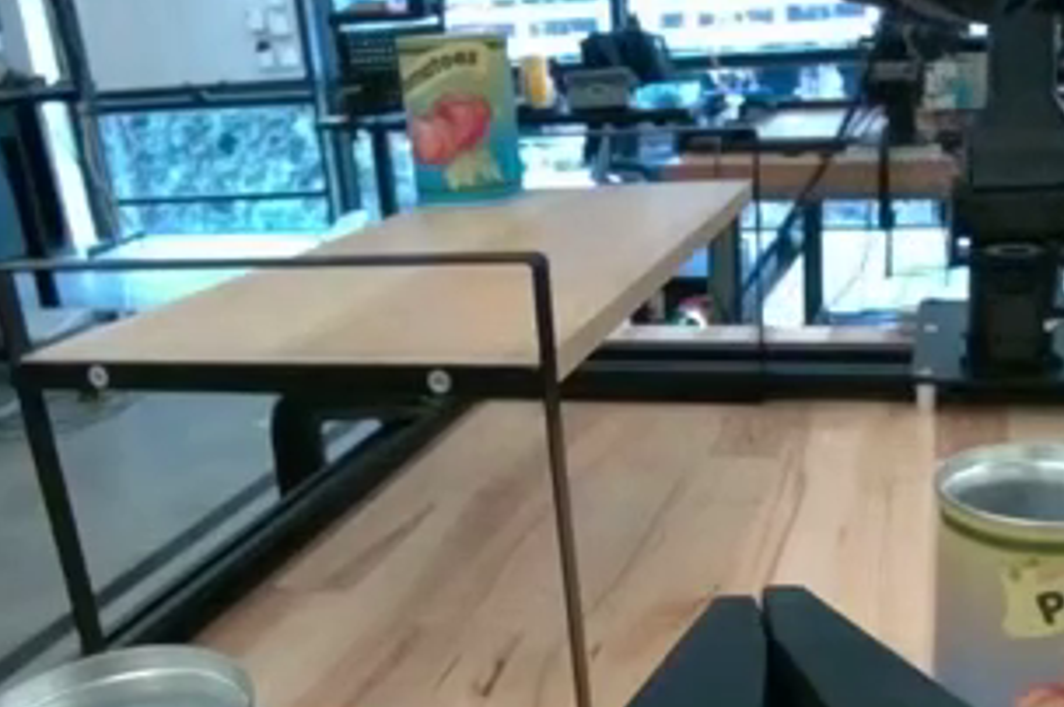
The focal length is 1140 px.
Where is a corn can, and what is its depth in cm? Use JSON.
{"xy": [453, 68], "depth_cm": 64.0}
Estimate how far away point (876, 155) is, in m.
1.942
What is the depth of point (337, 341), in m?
0.396
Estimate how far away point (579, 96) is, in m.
3.698
